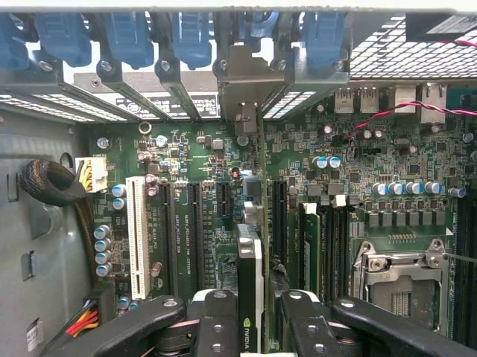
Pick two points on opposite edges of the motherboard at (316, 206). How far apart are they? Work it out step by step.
Real span ≈ 26.7 cm
Endpoints: (103, 192), (456, 216)
Span in pixels = √((456 − 103)² + (216 − 192)²) = 354 px
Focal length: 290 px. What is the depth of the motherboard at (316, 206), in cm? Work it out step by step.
Depth = focal length × real span / span in pixels = 290 × 26.7 / 354 = 21.9 cm
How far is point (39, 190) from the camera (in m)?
0.147
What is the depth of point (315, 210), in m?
0.200
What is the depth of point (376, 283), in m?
0.222
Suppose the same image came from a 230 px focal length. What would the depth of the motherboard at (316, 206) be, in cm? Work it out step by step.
Depth = focal length × real span / span in pixels = 230 × 26.7 / 354 = 17.3 cm
